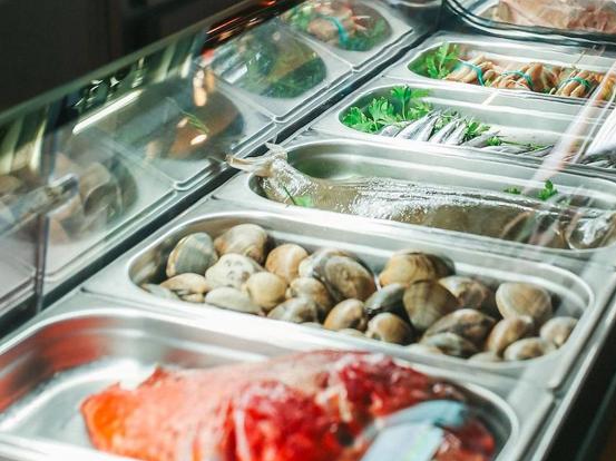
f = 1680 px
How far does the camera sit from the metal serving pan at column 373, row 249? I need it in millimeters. That's 1042 mm.
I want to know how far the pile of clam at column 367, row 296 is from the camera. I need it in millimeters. Its depth is about 991 mm.
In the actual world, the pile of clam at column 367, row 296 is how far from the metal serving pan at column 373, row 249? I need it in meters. Somewhere around 0.06 m.
